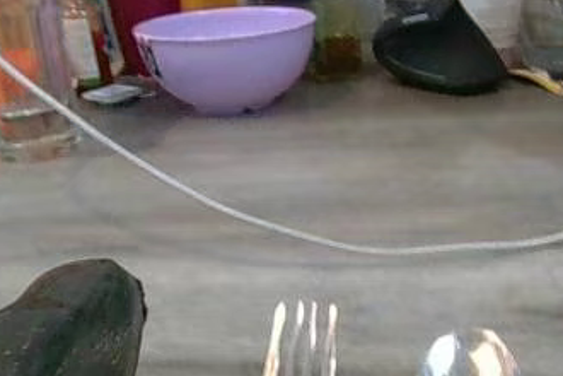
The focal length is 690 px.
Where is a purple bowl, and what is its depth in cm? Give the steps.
Position in the image: (224, 62)
Edge pixels: (145, 61), (306, 61)
Apparent size = 306 - 145 = 161 px
True size ≈ 11.8 cm
Depth = focal length * true size / apparent size = 690 * 11.8 / 161 = 50.6 cm
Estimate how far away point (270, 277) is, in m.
0.303
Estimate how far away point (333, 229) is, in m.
0.342
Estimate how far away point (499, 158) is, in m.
0.414
